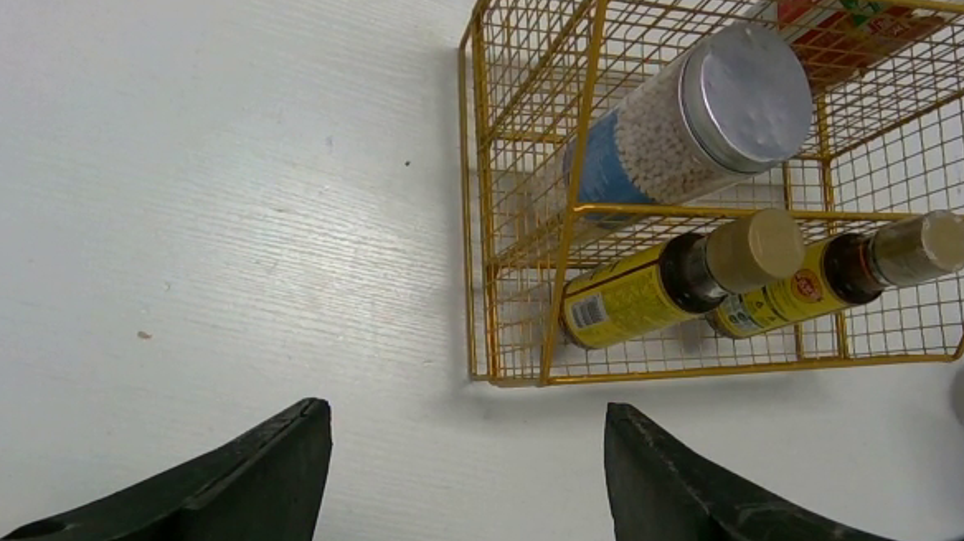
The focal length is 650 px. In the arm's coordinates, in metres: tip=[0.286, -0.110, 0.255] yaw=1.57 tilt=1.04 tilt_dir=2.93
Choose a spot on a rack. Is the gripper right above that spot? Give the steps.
Rack: pixel (578, 20)
Where the gripper would land: (341, 417)
Error right in the picture ≈ 0.067 m
Error up in the picture ≈ 0.156 m
Picture right, in the arm's axes = (cos(yaw), sin(yaw)) = (cos(1.57), sin(1.57)) = (0.001, 1.000)
Picture up, in the arm's axes = (-sin(yaw), cos(yaw)) = (-1.000, 0.001)
Move = error right · picture right + error up · picture up = 0.067 · (0.001, 1.000) + 0.156 · (-1.000, 0.001) = (-0.156, 0.067) m
Goal = tip + move = (0.286, -0.110) + (-0.156, 0.067) = (0.130, -0.043) m
Distance to move = √((-0.156)² + 0.067²) = 0.170 m
Lined up (within 0.02 m)? 0.170 ≥ 0.02, so no
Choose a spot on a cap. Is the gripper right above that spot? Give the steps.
Cap: pixel (755, 251)
Where the gripper would land: (341, 417)
Error right in the picture ≈ 0.128 m
Error up in the picture ≈ 0.062 m
Picture right, in the arm's axes = (cos(yaw), sin(yaw)) = (cos(1.57), sin(1.57)) = (0.001, 1.000)
Picture up, in the arm's axes = (-sin(yaw), cos(yaw)) = (-1.000, 0.001)
Move = error right · picture right + error up · picture up = 0.128 · (0.001, 1.000) + 0.062 · (-1.000, 0.001) = (-0.062, 0.128) m
Goal = tip + move = (0.286, -0.110) + (-0.062, 0.128) = (0.224, 0.018) m
Distance to move = √((-0.062)² + 0.128²) = 0.142 m
Lined up (within 0.02 m)? 0.142 ≥ 0.02, so no
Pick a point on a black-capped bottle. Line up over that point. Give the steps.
Black-capped bottle: pixel (850, 268)
Where the gripper would land: (341, 417)
Error right in the picture ≈ 0.217 m
Error up in the picture ≈ 0.071 m
Picture right, in the arm's axes = (cos(yaw), sin(yaw)) = (cos(1.57), sin(1.57)) = (0.001, 1.000)
Picture up, in the arm's axes = (-sin(yaw), cos(yaw)) = (-1.000, 0.001)
Move = error right · picture right + error up · picture up = 0.217 · (0.001, 1.000) + 0.071 · (-1.000, 0.001) = (-0.071, 0.217) m
Goal = tip + move = (0.286, -0.110) + (-0.071, 0.217) = (0.215, 0.107) m
Distance to move = √((-0.071)² + 0.217²) = 0.228 m
Lined up before moving (within 0.02 m)? 0.228 ≥ 0.02, so no
